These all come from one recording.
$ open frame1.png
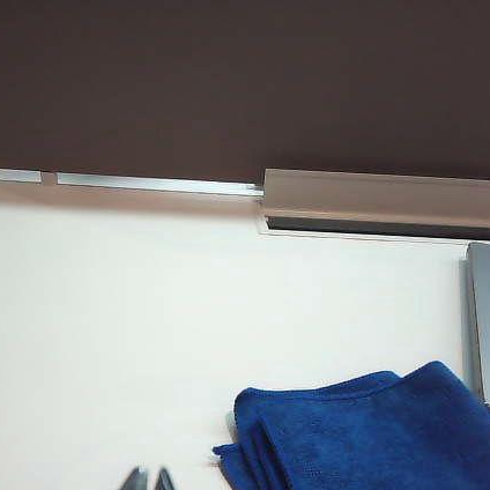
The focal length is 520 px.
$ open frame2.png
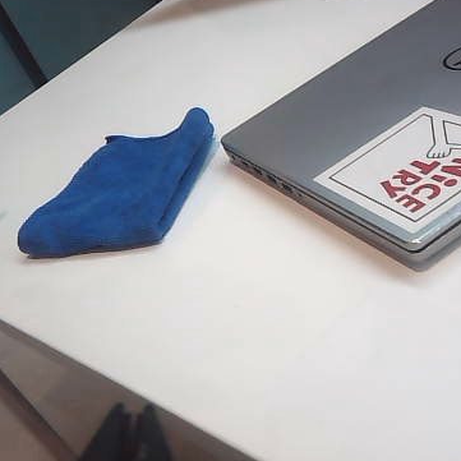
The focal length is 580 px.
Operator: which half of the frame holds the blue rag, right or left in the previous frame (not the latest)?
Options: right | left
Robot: right
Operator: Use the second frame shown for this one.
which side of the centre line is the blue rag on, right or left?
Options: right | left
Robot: left
